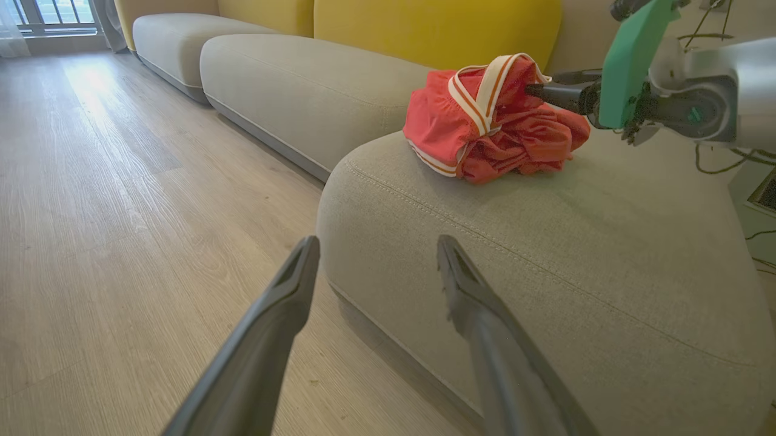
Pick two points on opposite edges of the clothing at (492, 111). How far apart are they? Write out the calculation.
Physical span ≈ 12.5 cm
Endpoints: (485, 65), (503, 174)
Apparent span = √((503 − 485)² + (174 − 65)²) = 110 px
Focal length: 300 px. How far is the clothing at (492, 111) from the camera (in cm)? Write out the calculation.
Distance from the camera = focal length × physical span ÷ apparent span = 300 × 12.5 ÷ 110 = 34.1 cm
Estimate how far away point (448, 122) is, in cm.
31.5
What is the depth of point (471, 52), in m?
1.011
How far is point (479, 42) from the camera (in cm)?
98.4
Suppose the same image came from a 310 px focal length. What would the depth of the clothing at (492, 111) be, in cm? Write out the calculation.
Distance from the camera = focal length × physical span ÷ apparent span = 310 × 12.5 ÷ 110 = 35.2 cm
